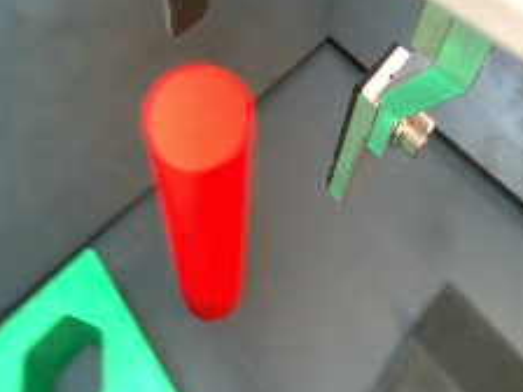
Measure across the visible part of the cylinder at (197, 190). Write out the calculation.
Real span ≈ 14.8 cm
Edge pixels: (197, 64), (197, 316)
Span in pixels = 316 − 64 = 252 px
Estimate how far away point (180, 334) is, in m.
0.274
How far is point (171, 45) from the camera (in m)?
0.326
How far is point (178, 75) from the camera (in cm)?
18.4
